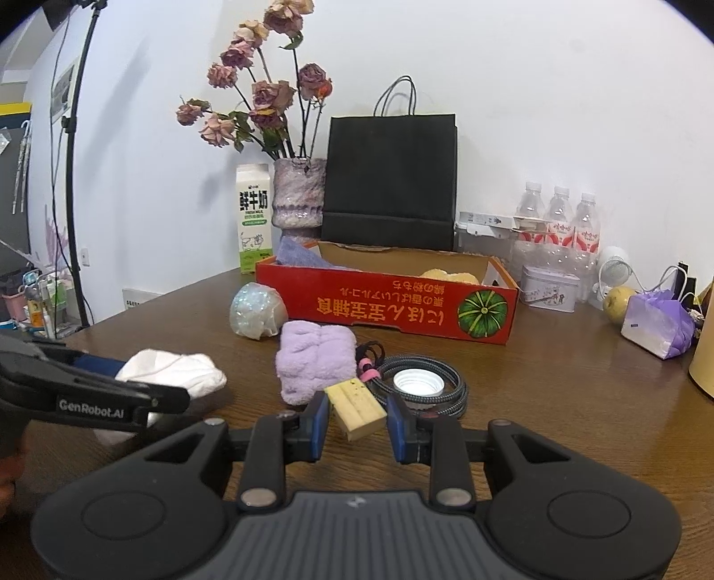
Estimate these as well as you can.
(1) If I drew a straight line from the yellow sponge block at (355, 407) to the white cap at (418, 383), how long would it be? Answer in a sentence.
Solution: From the yellow sponge block at (355, 407) to the white cap at (418, 383) it is 4.9 inches.
(2) which is deeper the spot at pixel (571, 179) or the spot at pixel (80, 387)
Answer in a sentence.
Solution: As for the spot at pixel (571, 179) and the spot at pixel (80, 387), the farther away is the spot at pixel (571, 179).
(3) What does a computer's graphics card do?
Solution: A graphics card produces the images that a computer shows on its screen.
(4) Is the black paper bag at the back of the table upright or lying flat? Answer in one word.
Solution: Upright
(5) Tell me the distance from the viewpoint to the spot at pixel (511, 128). Answer in a sentence.
Solution: Relative to the camera, the spot at pixel (511, 128) sits at a depth of 21.3 inches.
(6) Is it the white cap at (418, 383) or the yellow sponge block at (355, 407) that's farther from the camera? Answer in a sentence.
Solution: Of the two, the white cap at (418, 383) and the yellow sponge block at (355, 407), the farther is the white cap.
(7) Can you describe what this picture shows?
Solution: A robotic gripper holds a small yellow block over a brown wooden table with a red box, a black paper bag, a vase of flowers, water bottles and other items on it.
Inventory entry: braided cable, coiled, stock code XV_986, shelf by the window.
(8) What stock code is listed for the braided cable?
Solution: The stock code listed for the braided cable is XV_986.
